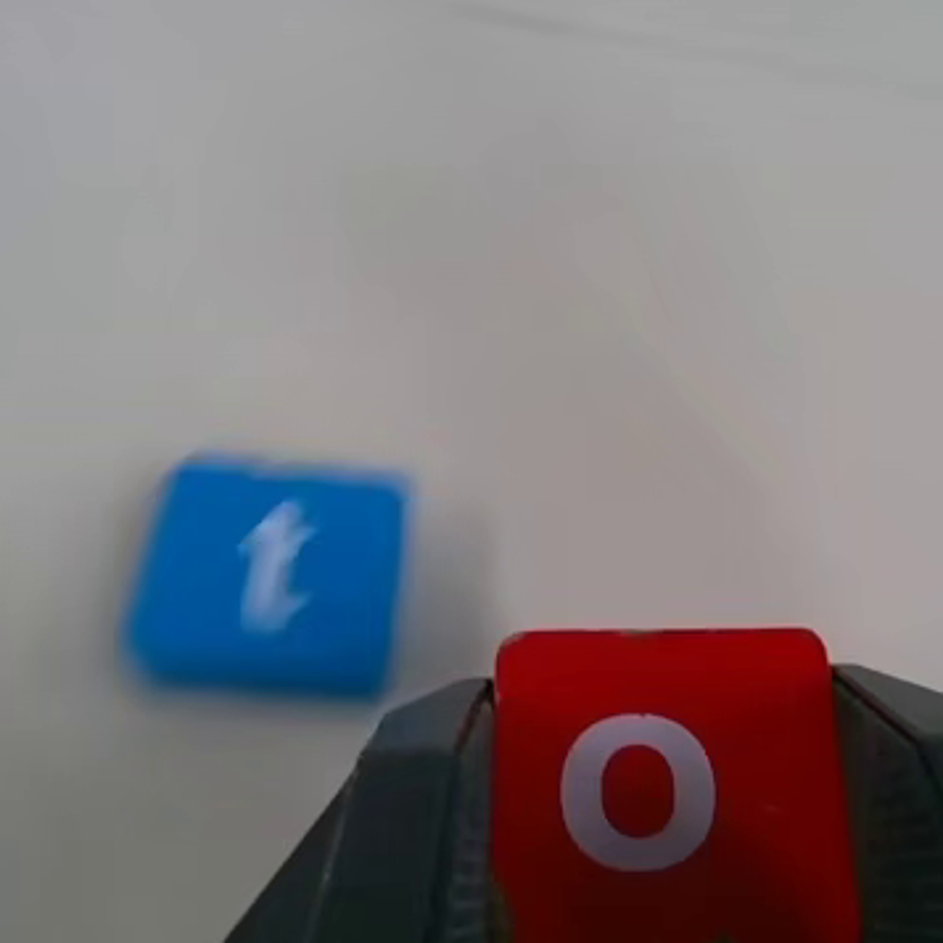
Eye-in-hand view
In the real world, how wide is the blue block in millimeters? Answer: around 33 mm
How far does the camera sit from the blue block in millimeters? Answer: around 137 mm
